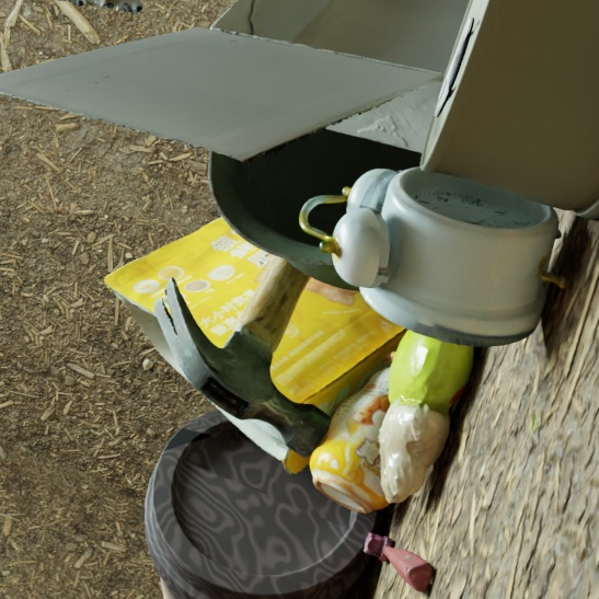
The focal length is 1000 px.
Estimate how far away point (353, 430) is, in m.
0.66
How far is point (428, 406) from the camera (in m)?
0.56
